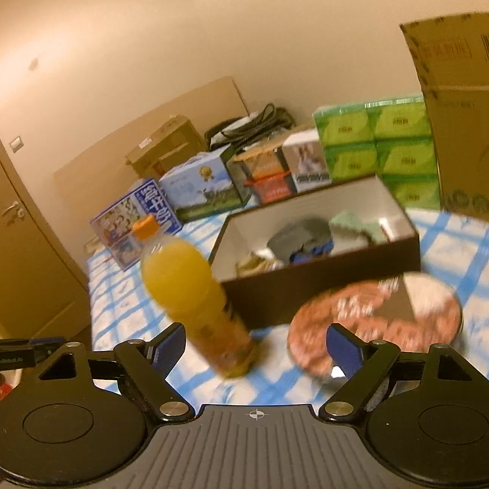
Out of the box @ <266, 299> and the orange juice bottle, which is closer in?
The orange juice bottle.
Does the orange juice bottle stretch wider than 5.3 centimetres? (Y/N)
Y.
